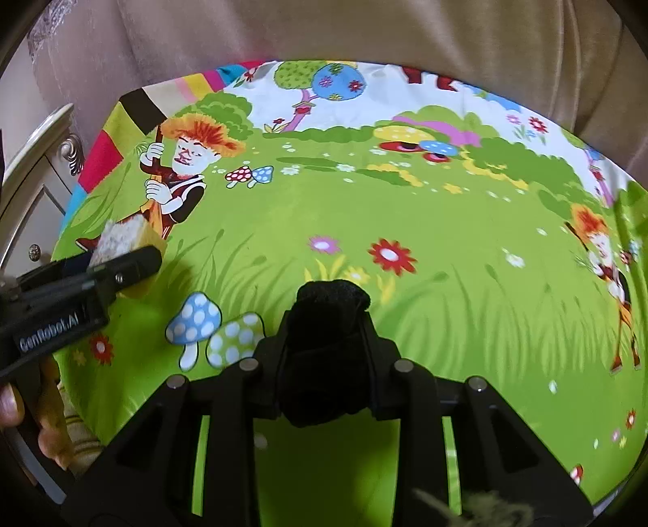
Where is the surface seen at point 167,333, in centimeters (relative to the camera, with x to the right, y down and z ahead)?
(-13.3, 6.6, 16.9)

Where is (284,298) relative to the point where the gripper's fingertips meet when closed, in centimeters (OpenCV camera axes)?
(-3.4, -0.3, 5.5)

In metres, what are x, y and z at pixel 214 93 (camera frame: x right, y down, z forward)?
(-0.193, -0.274, 0.332)

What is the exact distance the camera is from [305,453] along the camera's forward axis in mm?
120

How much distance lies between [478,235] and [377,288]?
0.389 feet

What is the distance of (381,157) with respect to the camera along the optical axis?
0.930 ft

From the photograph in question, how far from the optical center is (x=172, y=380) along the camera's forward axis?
6.2 cm

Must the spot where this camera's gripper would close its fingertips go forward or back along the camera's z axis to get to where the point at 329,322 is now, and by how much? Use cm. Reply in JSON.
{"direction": "back", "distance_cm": 3.6}

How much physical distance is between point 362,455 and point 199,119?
428 mm

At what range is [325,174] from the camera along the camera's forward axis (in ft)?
0.875

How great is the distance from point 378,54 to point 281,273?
1.348 ft

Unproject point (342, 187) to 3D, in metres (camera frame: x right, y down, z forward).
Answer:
(0.015, -0.068, 0.253)

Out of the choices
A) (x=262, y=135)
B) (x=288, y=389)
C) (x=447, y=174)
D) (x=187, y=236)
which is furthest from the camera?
(x=262, y=135)

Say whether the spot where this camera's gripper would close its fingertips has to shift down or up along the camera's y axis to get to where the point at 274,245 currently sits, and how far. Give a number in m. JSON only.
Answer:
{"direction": "up", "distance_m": 0.044}

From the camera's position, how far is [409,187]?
25.0 centimetres

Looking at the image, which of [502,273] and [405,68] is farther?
[405,68]

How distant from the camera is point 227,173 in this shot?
28.3 cm

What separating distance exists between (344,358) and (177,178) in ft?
0.971

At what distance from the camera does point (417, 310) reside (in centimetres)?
17.2

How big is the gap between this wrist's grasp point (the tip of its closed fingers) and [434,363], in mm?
84

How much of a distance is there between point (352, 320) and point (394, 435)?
0.323ft

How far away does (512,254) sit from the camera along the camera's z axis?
0.635 feet

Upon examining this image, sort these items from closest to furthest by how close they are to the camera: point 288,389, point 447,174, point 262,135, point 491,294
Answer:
point 288,389
point 491,294
point 447,174
point 262,135

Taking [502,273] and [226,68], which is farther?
[226,68]

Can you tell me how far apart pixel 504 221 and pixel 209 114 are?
0.424m

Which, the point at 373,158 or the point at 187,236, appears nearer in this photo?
the point at 187,236

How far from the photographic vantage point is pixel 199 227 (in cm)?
23.4
